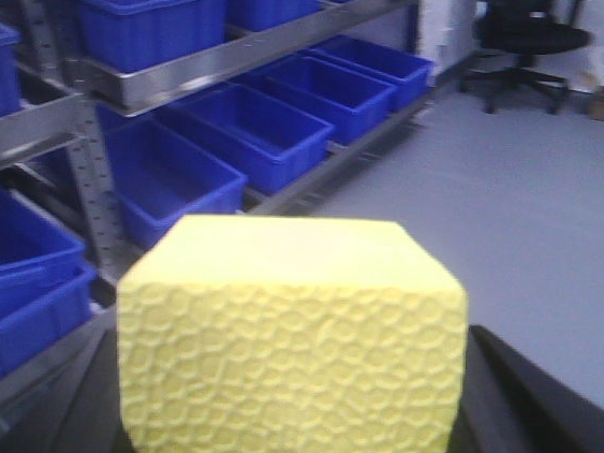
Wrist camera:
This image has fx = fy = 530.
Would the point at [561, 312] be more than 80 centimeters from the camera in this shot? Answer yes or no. yes
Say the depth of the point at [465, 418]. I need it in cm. 8.6 centimeters
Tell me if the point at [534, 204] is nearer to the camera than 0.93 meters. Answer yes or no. no
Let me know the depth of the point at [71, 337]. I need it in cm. 132.6 centimeters
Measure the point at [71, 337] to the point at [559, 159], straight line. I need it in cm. 208.1 centimeters
